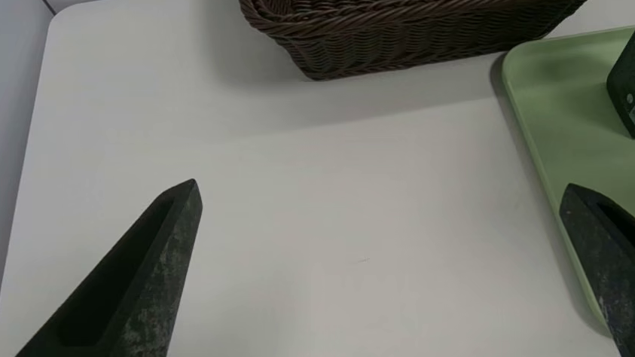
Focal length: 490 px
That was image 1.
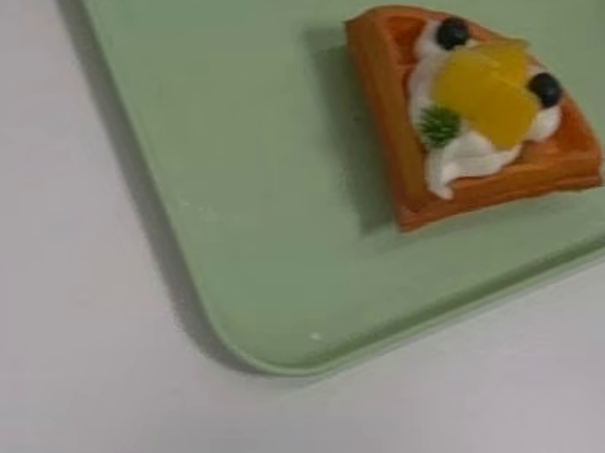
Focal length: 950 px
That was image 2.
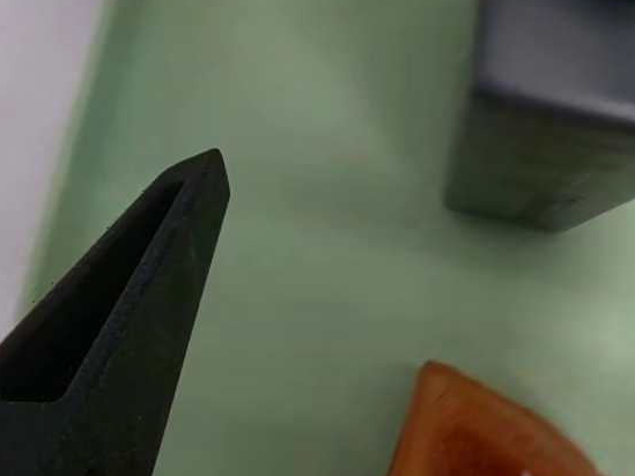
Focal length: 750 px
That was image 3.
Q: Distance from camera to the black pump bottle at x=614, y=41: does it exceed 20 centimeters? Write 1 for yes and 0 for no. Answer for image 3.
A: 0
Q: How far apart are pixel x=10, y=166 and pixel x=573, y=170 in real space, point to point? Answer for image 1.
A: around 48.6 centimeters
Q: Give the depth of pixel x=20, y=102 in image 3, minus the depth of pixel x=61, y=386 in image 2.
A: -12.4 centimeters
